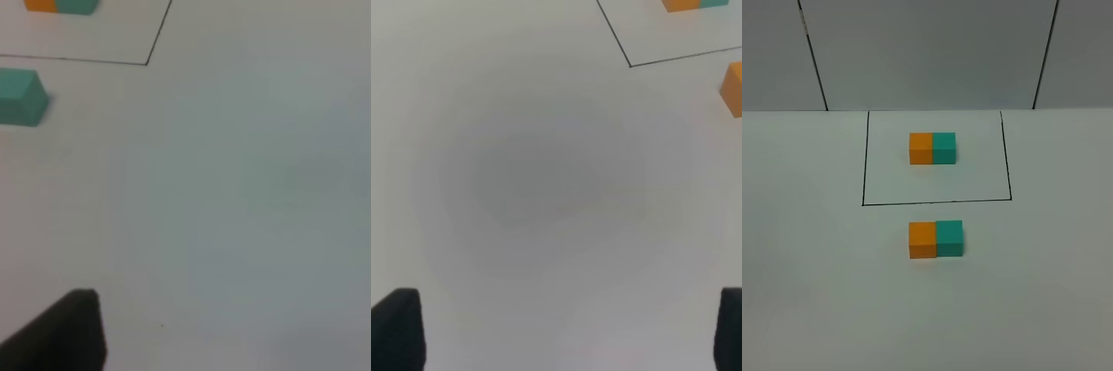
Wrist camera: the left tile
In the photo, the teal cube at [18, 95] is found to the left of the gripper.
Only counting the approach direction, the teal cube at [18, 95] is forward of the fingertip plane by 356 mm.
